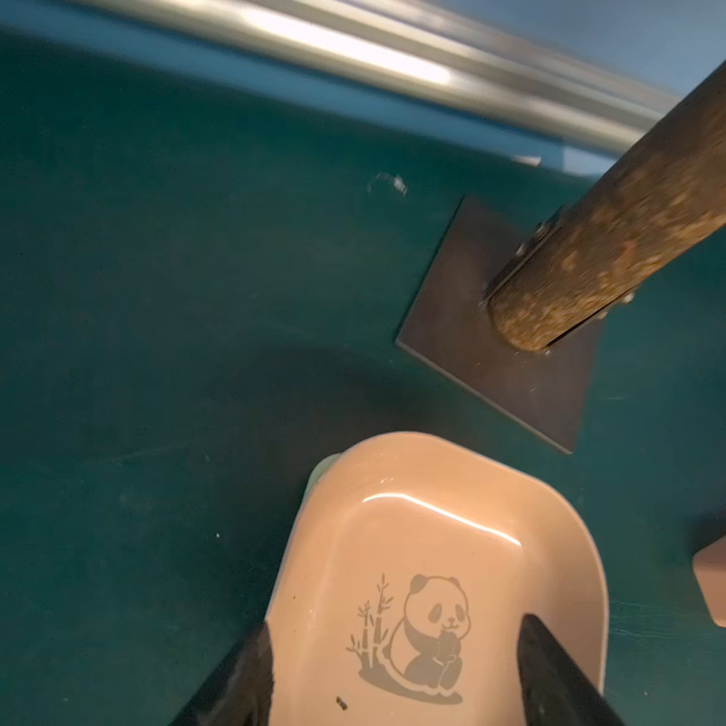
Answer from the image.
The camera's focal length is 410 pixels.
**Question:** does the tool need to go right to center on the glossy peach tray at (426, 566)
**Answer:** yes

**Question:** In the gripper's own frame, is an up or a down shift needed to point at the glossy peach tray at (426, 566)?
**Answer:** down

